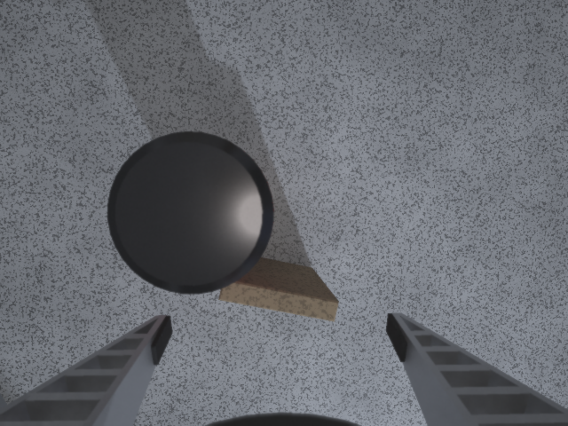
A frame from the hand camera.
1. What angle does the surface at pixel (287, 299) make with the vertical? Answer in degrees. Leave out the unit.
90
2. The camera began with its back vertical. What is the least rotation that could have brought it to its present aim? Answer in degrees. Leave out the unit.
84
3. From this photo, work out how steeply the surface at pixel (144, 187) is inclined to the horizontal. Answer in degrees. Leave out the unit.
0
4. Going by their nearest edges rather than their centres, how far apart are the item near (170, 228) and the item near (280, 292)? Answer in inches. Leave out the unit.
0.3
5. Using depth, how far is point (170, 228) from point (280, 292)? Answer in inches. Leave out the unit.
3.0
